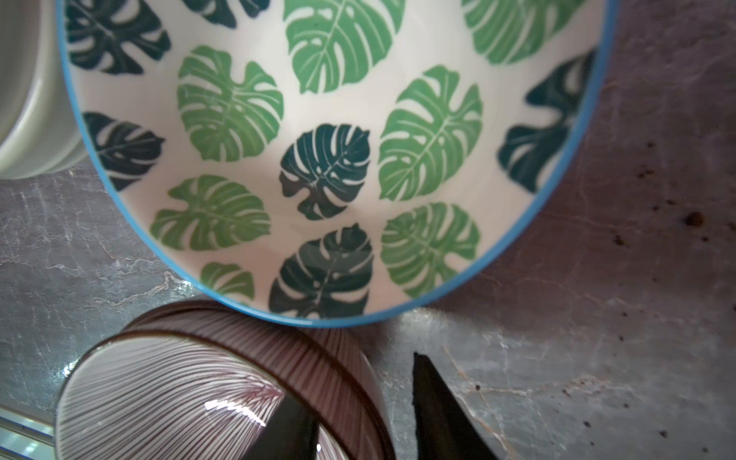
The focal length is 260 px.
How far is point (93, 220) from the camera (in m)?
0.154
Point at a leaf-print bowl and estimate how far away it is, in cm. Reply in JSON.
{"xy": [331, 150], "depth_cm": 10.2}
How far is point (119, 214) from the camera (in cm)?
15.0
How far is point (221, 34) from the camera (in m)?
0.090
